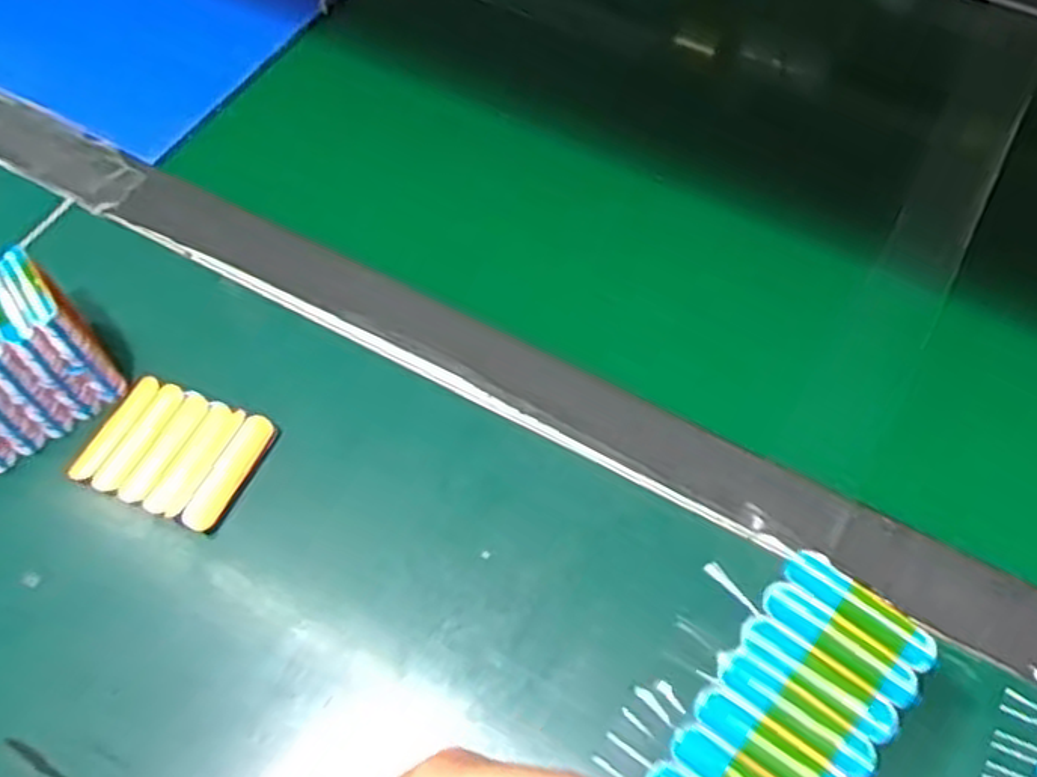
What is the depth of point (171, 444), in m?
0.467
